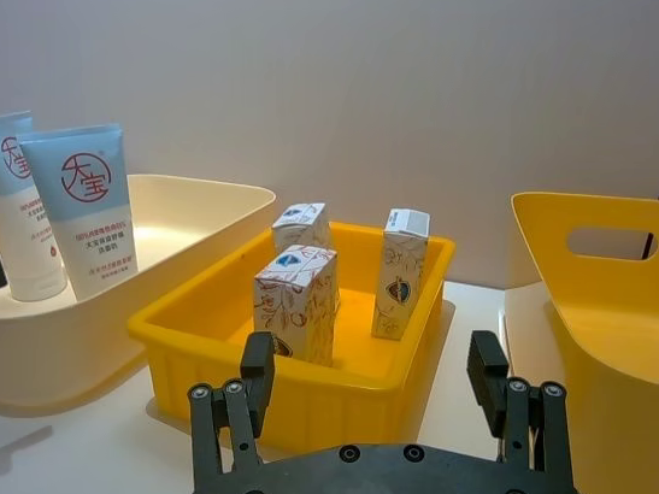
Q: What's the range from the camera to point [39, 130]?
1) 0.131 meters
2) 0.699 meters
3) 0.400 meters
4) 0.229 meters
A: 2) 0.699 meters
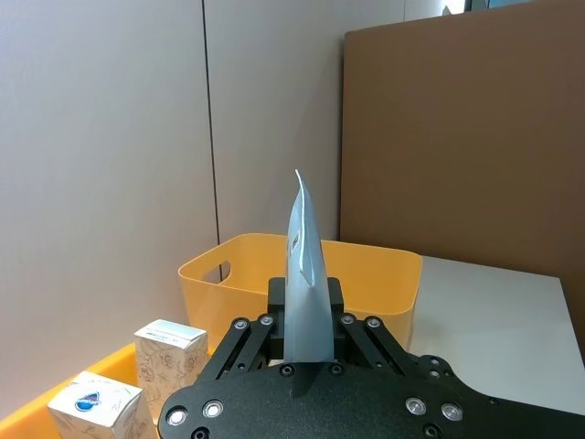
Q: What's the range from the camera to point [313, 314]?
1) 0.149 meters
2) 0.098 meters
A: 1) 0.149 meters
